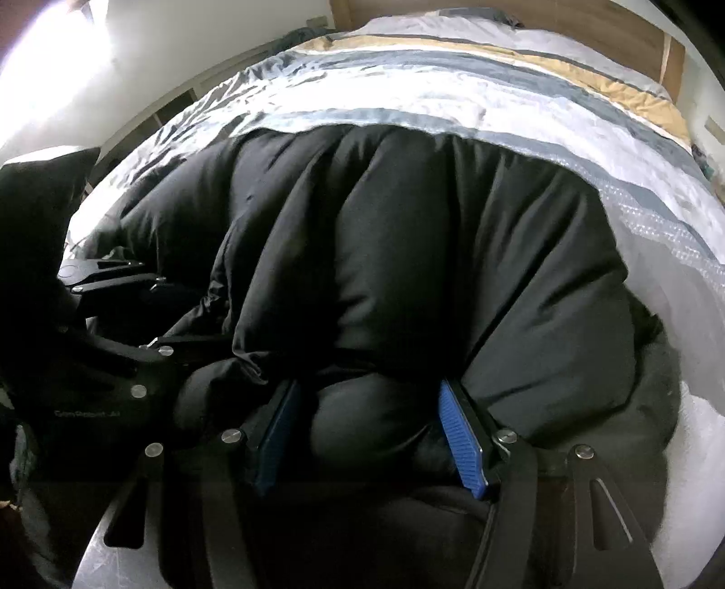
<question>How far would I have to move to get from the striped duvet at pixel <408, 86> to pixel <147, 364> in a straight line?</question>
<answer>558 mm</answer>
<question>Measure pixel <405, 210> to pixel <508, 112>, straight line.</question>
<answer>390 mm</answer>
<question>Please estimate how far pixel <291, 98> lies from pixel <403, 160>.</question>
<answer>552 mm</answer>
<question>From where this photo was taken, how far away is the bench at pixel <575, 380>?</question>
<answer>This photo doesn't show any bench.</answer>
